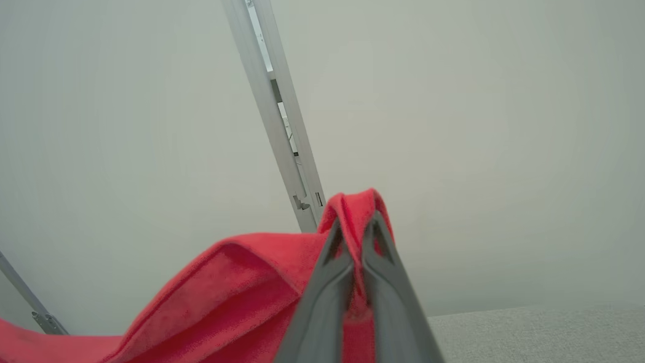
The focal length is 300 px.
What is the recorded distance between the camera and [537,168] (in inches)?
22.29

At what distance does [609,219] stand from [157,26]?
3.253 ft

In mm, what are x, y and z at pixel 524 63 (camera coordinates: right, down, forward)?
(354, -207, 509)

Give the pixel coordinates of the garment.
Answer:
(200,319)

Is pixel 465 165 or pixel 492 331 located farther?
pixel 465 165

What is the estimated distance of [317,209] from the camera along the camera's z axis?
69.7 cm

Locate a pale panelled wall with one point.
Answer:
[508, 128]

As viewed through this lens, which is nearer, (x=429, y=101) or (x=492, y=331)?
(x=492, y=331)

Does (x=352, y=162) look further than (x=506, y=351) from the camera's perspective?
Yes

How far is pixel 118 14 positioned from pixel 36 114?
339 millimetres

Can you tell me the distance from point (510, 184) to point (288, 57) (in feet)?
1.650

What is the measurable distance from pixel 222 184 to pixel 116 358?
60.2cm

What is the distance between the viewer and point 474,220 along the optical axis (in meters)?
0.630

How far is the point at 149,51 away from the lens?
64.1 cm

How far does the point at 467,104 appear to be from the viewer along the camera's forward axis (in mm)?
553

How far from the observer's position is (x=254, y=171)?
0.693 m

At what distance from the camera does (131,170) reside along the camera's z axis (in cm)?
75.1

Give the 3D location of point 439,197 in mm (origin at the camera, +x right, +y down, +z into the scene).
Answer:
(249, 35, 627)

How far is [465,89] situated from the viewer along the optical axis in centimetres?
54.4
